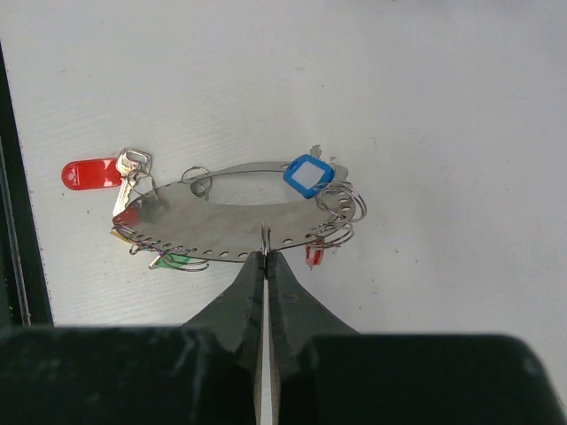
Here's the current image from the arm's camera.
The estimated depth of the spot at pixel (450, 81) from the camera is 312 mm.
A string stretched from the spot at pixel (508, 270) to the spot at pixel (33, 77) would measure 399 mm.
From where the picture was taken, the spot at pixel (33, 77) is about 295 mm away.
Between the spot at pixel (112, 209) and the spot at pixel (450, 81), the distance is 285 mm.
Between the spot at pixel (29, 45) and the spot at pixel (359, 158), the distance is 279 mm.
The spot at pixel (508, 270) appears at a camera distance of 294 mm.
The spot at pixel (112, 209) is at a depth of 285 mm.
